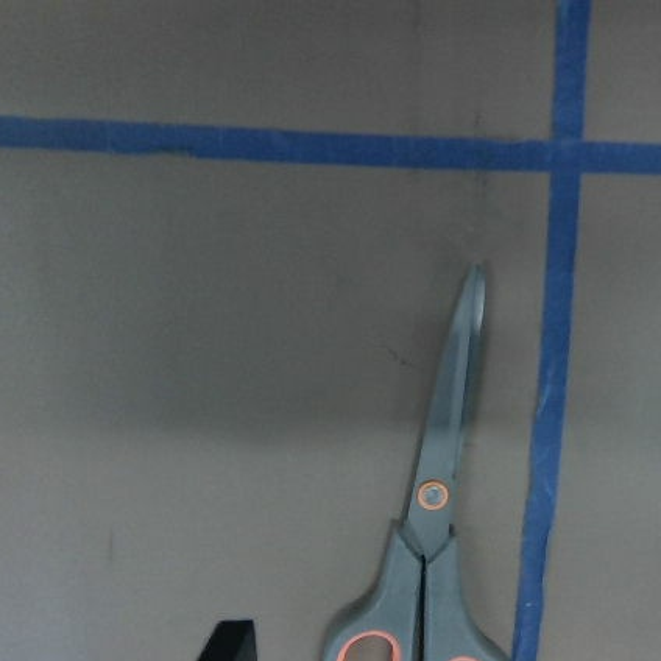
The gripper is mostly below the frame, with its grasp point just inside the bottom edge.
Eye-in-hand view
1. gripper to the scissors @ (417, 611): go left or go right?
left
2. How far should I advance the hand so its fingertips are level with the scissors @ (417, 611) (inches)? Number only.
4.0
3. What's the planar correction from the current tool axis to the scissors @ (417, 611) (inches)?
left by 0.5; down by 1.6
